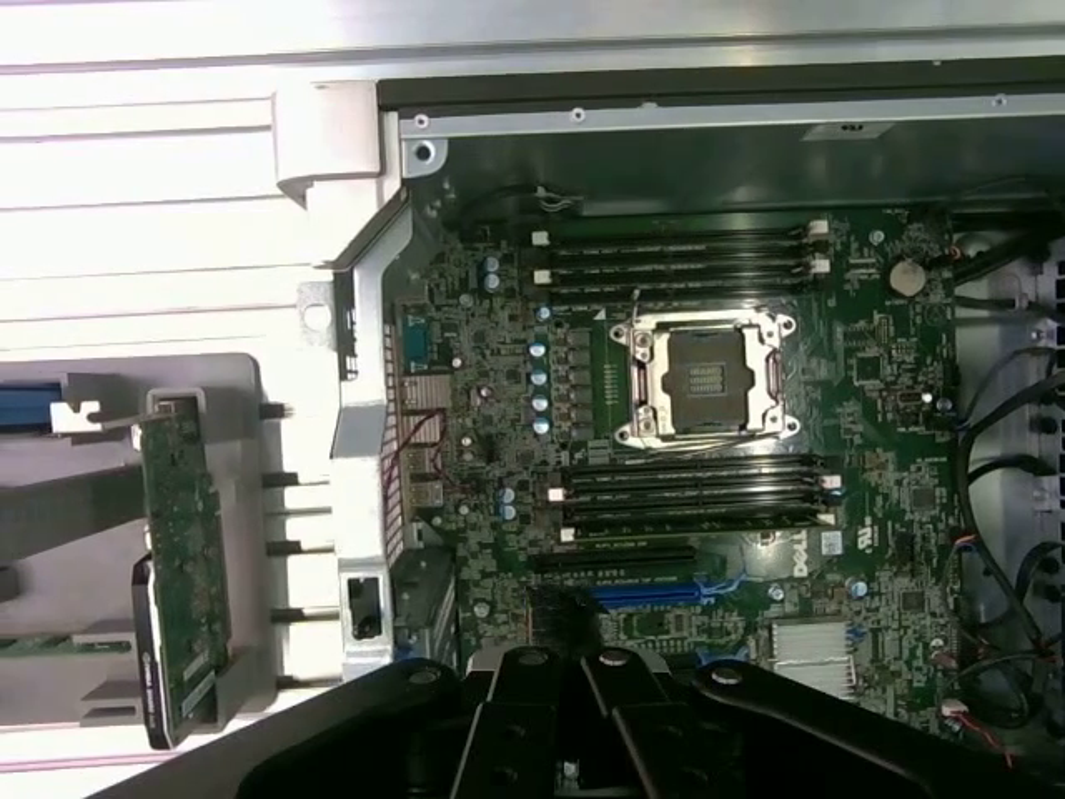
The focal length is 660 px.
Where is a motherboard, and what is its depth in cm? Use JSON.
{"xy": [678, 423], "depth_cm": 35.6}
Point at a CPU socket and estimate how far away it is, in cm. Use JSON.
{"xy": [708, 387], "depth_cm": 35.6}
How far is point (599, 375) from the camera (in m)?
0.357
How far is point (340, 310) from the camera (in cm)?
22.3
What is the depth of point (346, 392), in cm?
22.3
